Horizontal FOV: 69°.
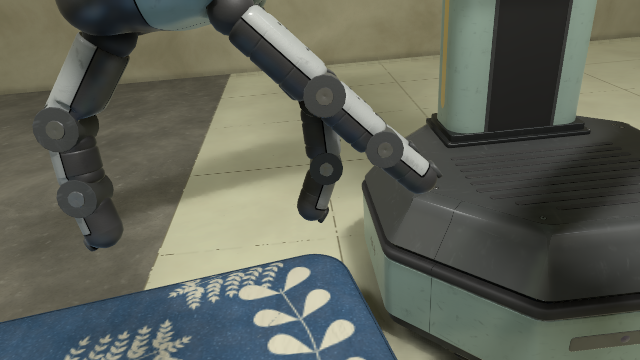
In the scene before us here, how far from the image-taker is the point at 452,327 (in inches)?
25.61

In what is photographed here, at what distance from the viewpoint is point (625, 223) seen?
1.846 feet

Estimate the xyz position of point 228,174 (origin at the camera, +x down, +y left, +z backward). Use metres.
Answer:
(-0.016, 0.269, -1.363)

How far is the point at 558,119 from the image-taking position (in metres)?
0.80

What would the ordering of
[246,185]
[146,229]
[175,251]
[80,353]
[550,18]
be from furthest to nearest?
1. [246,185]
2. [146,229]
3. [175,251]
4. [550,18]
5. [80,353]

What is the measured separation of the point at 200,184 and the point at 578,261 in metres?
1.01

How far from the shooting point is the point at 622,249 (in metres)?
0.56

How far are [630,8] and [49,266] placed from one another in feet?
9.60

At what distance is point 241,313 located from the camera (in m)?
0.71

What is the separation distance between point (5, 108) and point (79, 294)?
1.73m

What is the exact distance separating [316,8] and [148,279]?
1826mm

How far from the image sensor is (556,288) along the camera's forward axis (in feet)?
1.79

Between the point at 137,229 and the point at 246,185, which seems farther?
the point at 246,185

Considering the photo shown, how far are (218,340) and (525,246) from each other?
1.420 ft

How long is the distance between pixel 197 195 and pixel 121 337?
0.61 meters

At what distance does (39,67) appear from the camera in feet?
7.89

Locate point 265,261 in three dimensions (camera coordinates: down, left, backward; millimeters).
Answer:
(170, 114, -969)

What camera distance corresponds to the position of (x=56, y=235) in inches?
44.30

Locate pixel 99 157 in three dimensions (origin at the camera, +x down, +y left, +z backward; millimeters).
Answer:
(-11, 109, -228)

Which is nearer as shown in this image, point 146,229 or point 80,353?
point 80,353

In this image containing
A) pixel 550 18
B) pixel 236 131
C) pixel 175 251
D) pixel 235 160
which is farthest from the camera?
pixel 236 131

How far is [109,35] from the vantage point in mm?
201

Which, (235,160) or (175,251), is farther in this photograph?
(235,160)
